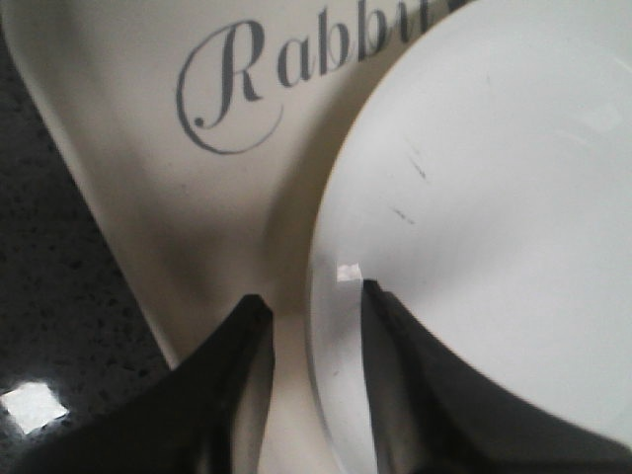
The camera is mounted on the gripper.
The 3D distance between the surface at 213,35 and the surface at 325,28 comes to 31 millimetres.
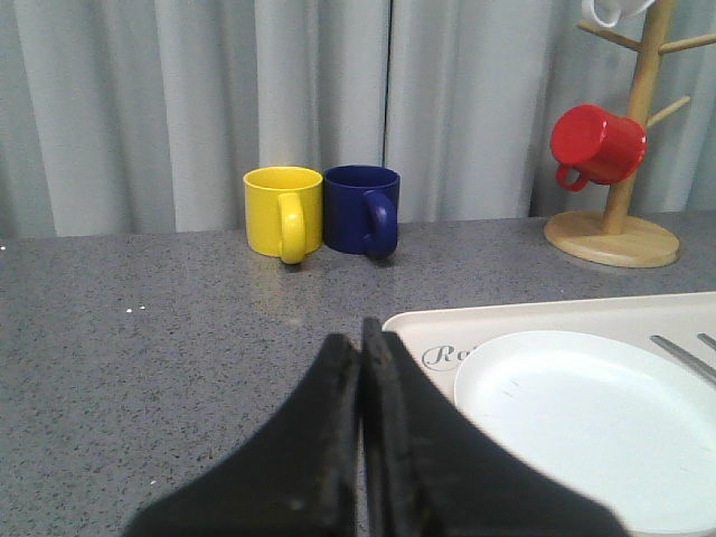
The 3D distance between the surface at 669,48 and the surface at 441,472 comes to 619 millimetres.
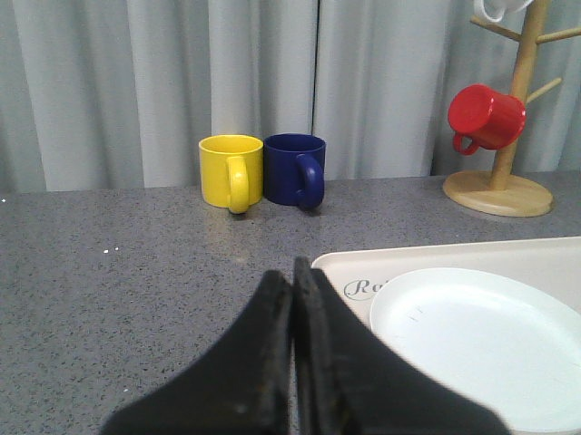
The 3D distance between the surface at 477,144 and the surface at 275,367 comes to 582 millimetres.
